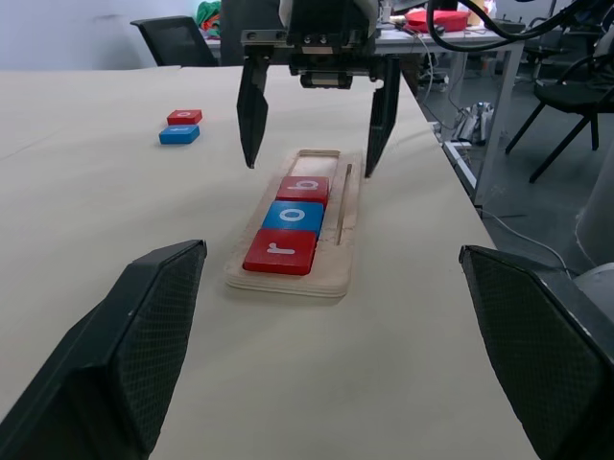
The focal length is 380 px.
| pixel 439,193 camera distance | 25 centimetres |
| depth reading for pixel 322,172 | 27 centimetres |
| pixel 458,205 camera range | 24 centimetres |
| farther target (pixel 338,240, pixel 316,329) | pixel 338,240 |
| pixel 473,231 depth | 21 centimetres |
